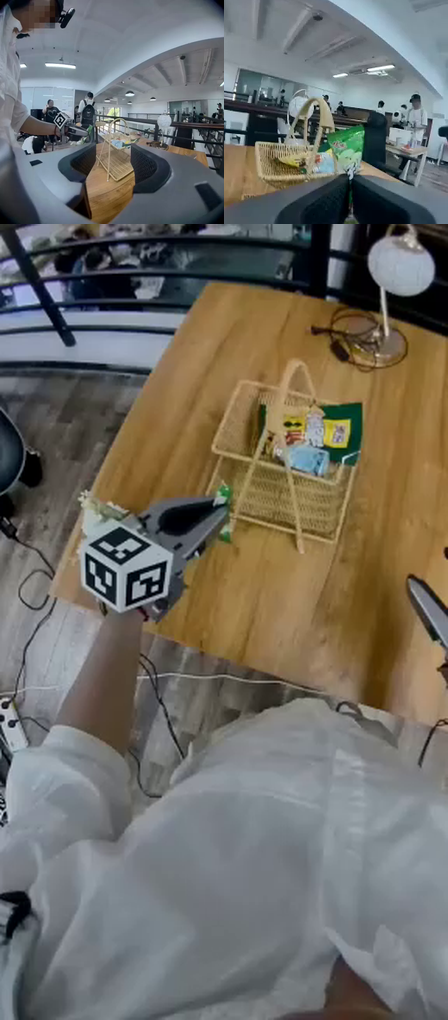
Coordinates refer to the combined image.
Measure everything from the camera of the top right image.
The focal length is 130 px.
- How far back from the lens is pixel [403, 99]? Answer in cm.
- Approximately 452.4 centimeters.
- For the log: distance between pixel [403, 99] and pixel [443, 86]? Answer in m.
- Somewhere around 1.510 meters.
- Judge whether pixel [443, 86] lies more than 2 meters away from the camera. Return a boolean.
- True
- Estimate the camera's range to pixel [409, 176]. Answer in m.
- Close to 2.364 meters.
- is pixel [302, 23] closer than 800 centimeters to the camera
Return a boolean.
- True
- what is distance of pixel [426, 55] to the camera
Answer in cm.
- Depth: 244.6 centimeters.
